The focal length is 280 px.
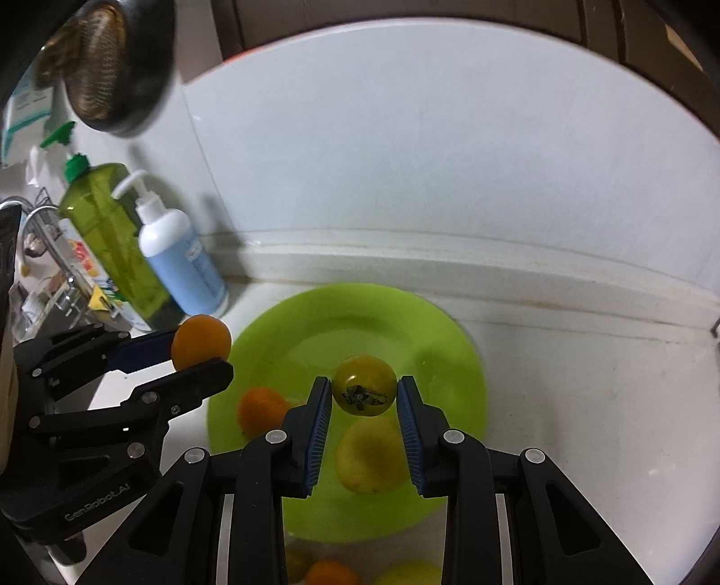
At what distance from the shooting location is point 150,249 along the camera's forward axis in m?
0.200

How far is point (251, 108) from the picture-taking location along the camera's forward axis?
176mm

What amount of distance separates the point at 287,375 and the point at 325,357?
37 millimetres

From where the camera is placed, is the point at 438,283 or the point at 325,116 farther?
the point at 438,283

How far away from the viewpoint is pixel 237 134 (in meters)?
0.197

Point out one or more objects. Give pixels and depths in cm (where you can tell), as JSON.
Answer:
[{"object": "pump bottle", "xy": [179, 261], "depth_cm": 22.0}, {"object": "tap", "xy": [40, 224]}, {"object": "white counter", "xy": [585, 405], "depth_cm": 17.2}, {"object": "strainer", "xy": [104, 67]}]

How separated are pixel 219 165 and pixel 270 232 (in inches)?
3.75

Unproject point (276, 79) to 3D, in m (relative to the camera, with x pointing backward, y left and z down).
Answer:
(-0.154, 0.068, -0.180)

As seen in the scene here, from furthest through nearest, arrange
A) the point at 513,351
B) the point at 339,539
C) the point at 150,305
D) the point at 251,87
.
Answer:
the point at 150,305 > the point at 513,351 > the point at 251,87 > the point at 339,539

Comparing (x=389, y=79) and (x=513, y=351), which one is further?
(x=513, y=351)

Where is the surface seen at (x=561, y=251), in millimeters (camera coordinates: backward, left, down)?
(-210, -187, -55)

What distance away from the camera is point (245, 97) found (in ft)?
0.550

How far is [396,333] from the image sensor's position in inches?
9.35

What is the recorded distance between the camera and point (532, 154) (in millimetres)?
157

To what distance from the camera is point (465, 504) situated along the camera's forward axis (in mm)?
50

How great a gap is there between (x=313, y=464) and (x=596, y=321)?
1.005 ft

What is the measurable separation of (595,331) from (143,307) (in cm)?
49.9

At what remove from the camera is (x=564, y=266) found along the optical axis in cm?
21.3
